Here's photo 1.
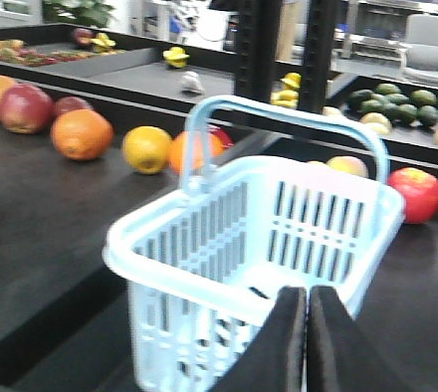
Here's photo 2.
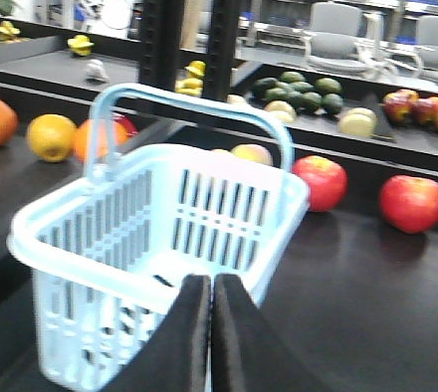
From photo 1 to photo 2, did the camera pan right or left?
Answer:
Right
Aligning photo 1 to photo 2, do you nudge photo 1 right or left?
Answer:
Left
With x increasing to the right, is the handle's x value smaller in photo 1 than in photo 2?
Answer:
No
